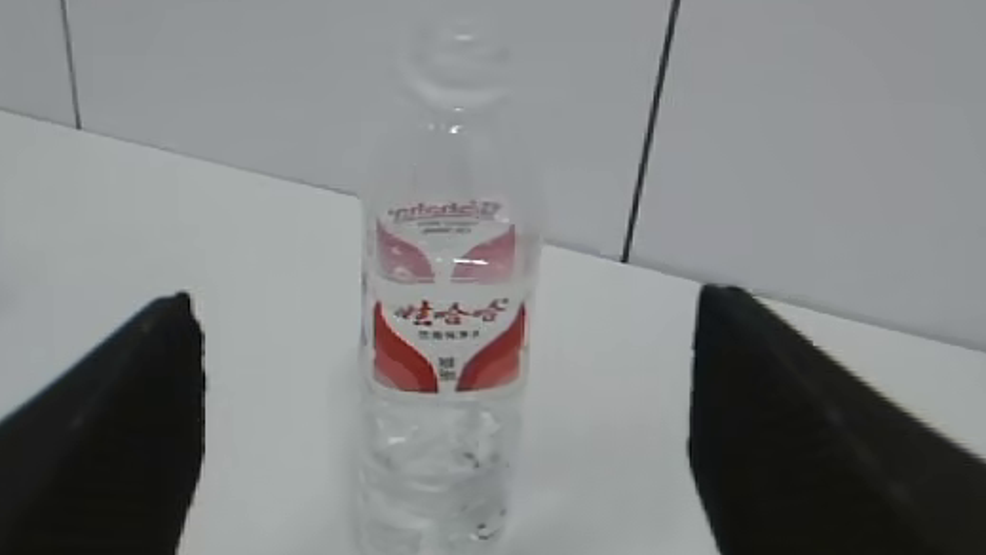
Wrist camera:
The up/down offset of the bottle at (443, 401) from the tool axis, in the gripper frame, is 132 millimetres down.
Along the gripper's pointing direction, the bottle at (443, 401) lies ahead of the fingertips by 154 millimetres.
